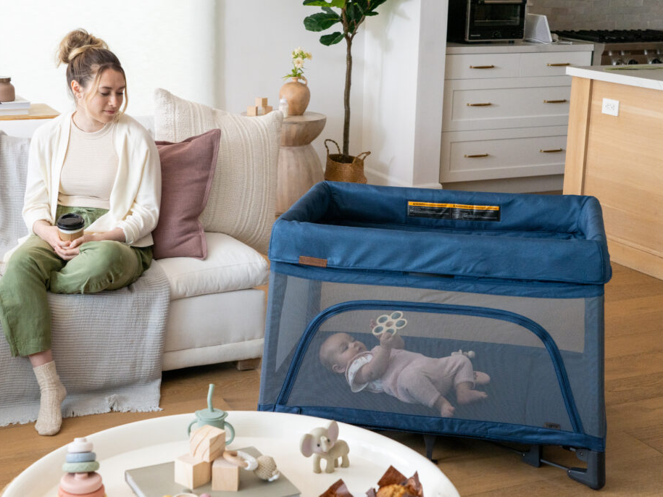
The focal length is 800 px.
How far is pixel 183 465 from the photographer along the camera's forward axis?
1.32m

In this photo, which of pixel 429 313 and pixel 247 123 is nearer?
pixel 429 313

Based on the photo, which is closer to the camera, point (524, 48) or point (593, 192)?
point (593, 192)

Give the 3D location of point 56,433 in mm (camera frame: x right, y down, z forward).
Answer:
(-744, 502, 2189)

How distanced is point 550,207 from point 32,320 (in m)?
1.47

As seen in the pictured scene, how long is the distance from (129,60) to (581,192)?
8.33 ft

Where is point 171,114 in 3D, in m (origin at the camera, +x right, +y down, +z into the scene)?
(-0.55, -0.46, 2.76)

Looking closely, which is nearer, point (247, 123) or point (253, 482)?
point (253, 482)

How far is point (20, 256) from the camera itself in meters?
2.25

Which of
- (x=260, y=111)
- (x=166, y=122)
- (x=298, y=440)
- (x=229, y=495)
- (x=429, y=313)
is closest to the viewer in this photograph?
(x=229, y=495)

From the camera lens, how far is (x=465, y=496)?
1937 millimetres

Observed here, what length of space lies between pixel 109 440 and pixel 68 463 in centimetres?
22

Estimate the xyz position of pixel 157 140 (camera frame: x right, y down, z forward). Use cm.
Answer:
(-60, -37, 276)

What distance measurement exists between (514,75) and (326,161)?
1.24m

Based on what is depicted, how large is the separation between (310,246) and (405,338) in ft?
1.05

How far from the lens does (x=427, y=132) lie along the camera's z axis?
4.58 metres

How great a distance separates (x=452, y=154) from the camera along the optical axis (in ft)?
15.6

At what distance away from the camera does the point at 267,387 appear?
79.9 inches

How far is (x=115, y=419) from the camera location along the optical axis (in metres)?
2.28

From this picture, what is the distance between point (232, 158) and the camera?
2754 millimetres

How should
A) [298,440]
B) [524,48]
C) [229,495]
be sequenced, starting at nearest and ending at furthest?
[229,495] < [298,440] < [524,48]

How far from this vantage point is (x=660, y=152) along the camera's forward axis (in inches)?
138

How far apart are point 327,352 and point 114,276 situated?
2.29ft
